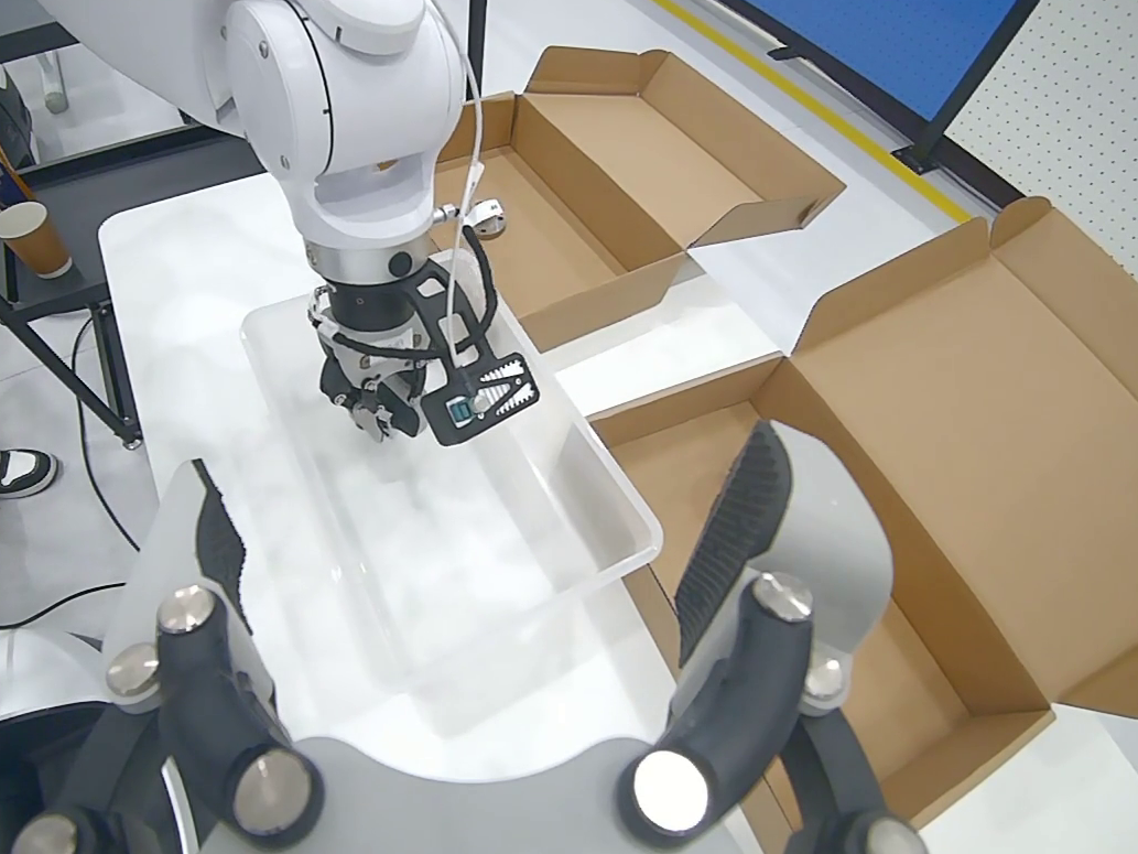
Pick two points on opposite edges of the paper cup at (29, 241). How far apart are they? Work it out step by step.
Actual span ≈ 11.3 cm
Opposite edges: (12, 205), (48, 278)
Span in the image = √((48 - 12)² + (278 - 205)²) = 81 px
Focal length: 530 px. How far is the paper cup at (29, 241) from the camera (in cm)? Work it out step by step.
Depth = focal length × actual span / span in the image = 530 × 11.3 / 81 = 73.9 cm
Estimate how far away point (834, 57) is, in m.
1.794
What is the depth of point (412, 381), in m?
0.392
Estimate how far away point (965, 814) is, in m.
0.340
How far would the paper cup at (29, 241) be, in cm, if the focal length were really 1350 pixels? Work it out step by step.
Depth = focal length × actual span / span in the image = 1350 × 11.3 / 81 = 188.3 cm
